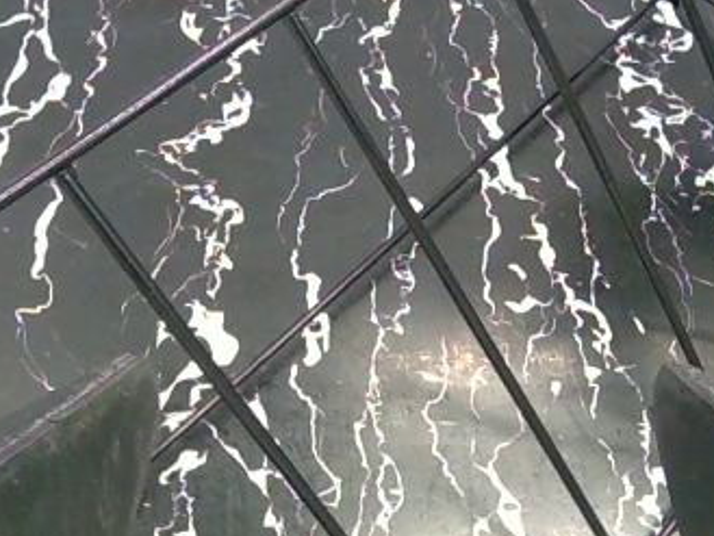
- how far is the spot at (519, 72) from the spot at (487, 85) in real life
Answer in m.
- ~0.025 m
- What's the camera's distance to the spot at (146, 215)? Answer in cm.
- ~46.8 cm
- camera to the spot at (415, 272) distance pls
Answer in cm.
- ~45.1 cm
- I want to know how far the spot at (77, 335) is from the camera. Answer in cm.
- ~43.0 cm
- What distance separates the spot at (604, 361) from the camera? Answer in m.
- ~0.425 m
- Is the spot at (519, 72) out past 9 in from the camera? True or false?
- True
